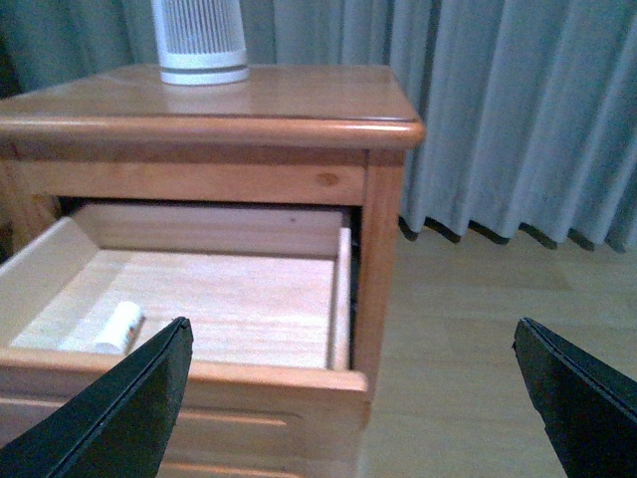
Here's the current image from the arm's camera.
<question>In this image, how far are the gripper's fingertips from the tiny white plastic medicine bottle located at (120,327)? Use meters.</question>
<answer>approx. 0.327 meters</answer>
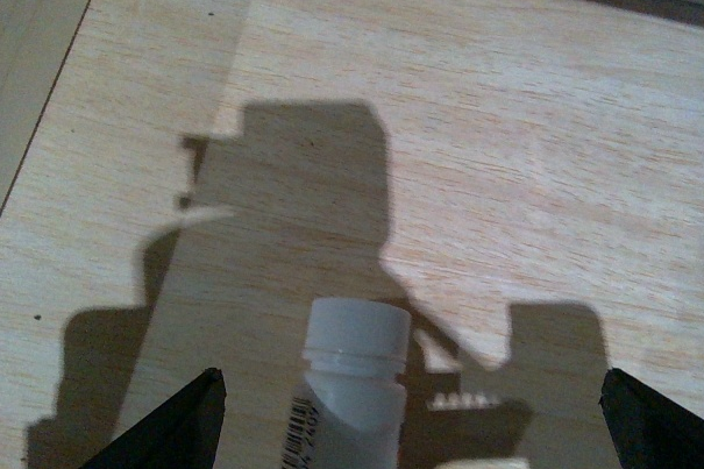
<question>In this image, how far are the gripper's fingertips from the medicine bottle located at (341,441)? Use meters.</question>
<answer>approx. 0.018 meters</answer>
